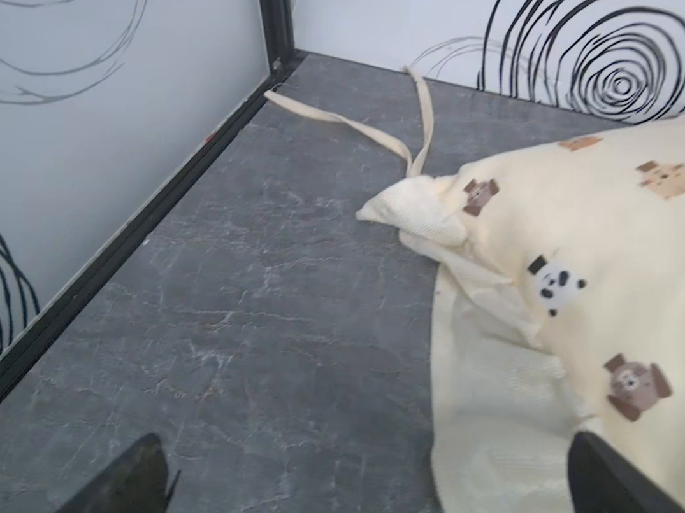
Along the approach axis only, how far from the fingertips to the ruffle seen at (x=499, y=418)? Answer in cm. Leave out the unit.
11.0
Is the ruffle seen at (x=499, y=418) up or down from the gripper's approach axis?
down
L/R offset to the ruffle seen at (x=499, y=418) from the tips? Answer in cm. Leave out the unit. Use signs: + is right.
7.9
